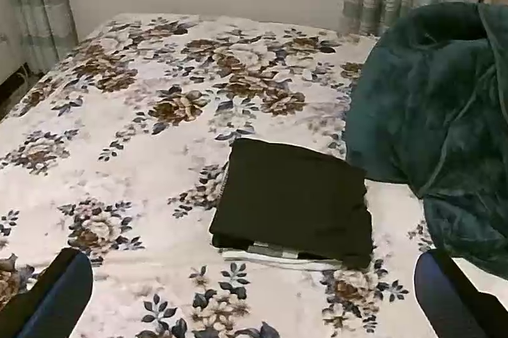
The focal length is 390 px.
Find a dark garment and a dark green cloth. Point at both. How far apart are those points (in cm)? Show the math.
Dark garment: pixel (285, 196), depth ≈ 78.6 cm
Dark green cloth: pixel (495, 109), depth ≈ 86.9 cm
Difference in the image plane ≈ 58.4 cm
Depth difference = 86.9 − 78.6 = 8.3 cm
Straight-line distance = √(difference in the image plane² + depth difference²) = √(58.4² + 8.3²) = 59.0 cm
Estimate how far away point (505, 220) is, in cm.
76.0
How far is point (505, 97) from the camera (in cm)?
85.6
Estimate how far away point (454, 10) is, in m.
1.017
